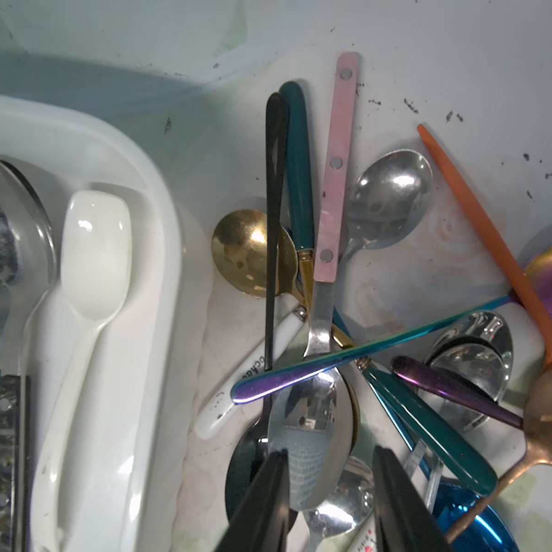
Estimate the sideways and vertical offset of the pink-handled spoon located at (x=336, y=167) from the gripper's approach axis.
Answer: 0.7 cm to the right, 6.5 cm up
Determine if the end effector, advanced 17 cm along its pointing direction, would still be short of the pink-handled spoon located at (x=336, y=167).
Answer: No
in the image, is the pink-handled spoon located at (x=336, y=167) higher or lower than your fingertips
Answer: Higher
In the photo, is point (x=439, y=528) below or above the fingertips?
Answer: Below
